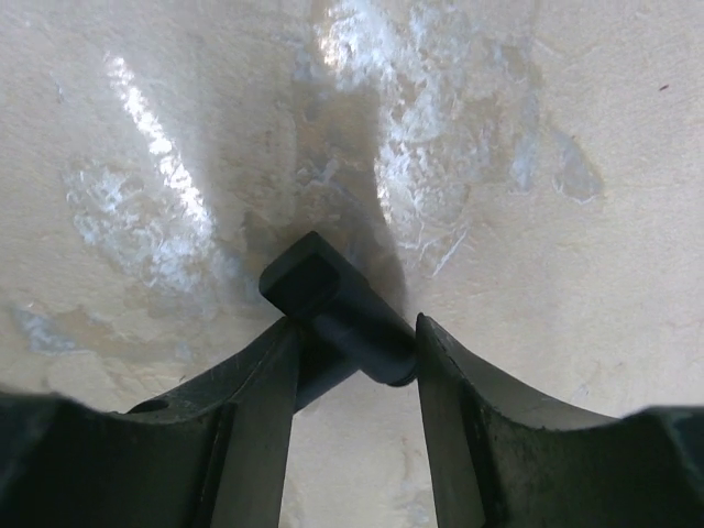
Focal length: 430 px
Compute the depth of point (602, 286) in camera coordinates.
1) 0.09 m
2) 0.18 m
2
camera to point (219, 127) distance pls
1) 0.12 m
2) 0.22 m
1
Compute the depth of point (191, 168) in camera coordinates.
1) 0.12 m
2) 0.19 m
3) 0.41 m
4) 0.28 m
1
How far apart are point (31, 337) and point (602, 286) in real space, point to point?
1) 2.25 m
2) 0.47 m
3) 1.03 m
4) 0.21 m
4
